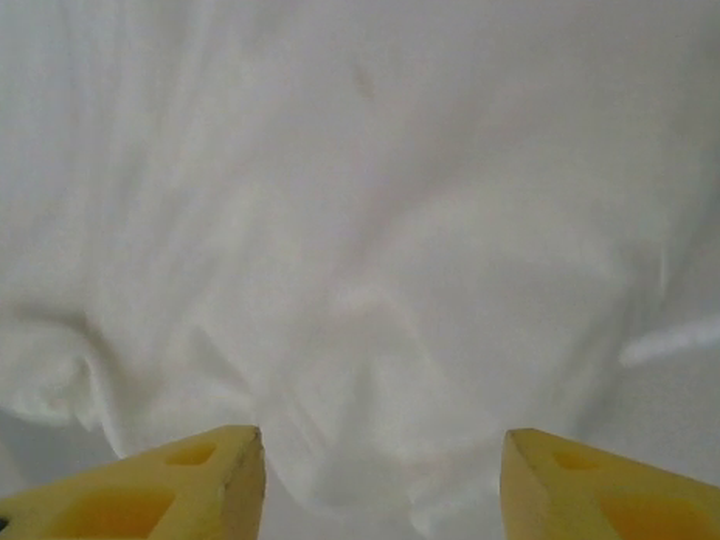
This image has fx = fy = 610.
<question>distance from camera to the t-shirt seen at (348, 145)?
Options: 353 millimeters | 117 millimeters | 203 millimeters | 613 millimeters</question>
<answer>203 millimeters</answer>
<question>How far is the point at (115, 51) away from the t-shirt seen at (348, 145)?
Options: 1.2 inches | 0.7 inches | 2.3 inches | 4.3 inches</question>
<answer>4.3 inches</answer>
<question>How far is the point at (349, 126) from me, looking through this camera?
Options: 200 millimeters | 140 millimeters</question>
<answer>200 millimeters</answer>
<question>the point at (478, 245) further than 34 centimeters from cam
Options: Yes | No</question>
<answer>No</answer>
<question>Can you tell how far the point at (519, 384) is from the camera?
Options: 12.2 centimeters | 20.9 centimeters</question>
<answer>20.9 centimeters</answer>
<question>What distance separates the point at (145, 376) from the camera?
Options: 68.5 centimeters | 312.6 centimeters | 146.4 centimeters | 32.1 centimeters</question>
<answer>32.1 centimeters</answer>
